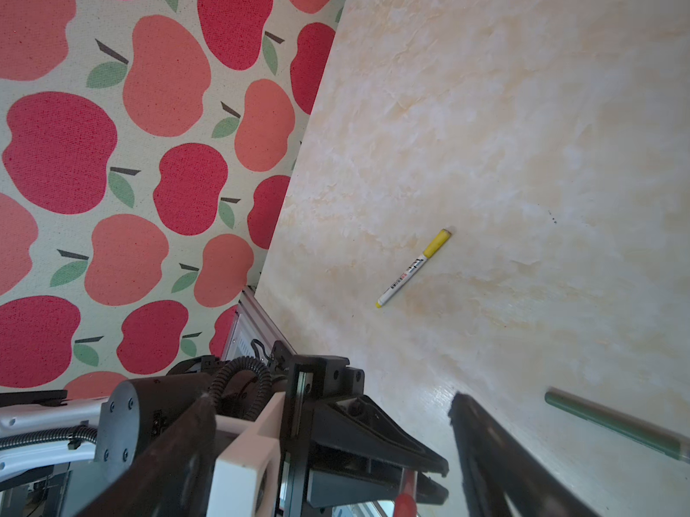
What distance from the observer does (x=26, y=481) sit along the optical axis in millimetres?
298

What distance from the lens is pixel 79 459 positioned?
27.5 cm

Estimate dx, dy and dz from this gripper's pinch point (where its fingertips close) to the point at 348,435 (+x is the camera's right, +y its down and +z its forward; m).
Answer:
(0.007, 0.055, 0.085)

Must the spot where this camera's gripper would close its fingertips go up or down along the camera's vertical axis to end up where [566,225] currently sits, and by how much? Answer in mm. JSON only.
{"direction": "up", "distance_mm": 77}

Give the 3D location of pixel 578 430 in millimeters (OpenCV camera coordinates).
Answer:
(202, 139, 266)

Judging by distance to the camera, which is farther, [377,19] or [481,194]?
[377,19]

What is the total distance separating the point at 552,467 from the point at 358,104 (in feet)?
1.75

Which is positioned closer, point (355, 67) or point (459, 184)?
point (459, 184)

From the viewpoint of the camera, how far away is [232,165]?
0.63 m

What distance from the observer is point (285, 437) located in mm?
195

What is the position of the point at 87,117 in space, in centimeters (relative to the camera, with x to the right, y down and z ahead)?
(-43.1, -22.0, 45.4)

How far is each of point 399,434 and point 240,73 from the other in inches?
25.73

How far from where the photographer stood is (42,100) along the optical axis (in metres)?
0.42

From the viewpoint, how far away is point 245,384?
0.25 meters

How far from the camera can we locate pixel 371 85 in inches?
19.91

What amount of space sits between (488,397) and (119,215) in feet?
2.15

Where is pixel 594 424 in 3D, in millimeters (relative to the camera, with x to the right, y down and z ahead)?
(210, 131, 259)

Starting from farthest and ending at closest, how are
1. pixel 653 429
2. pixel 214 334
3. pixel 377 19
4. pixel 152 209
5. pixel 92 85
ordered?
pixel 214 334 > pixel 152 209 > pixel 377 19 > pixel 92 85 > pixel 653 429

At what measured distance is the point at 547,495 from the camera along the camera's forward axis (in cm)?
6.1

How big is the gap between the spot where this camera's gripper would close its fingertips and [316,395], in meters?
0.13

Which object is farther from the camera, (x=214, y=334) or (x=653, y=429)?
(x=214, y=334)

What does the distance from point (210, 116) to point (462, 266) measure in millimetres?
546

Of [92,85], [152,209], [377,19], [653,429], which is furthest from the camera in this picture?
[152,209]

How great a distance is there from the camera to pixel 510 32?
0.34 m

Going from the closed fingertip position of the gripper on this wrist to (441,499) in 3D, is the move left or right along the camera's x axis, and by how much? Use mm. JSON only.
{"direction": "right", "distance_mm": 58}

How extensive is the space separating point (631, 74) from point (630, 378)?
24.8 cm

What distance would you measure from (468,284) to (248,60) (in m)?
0.58
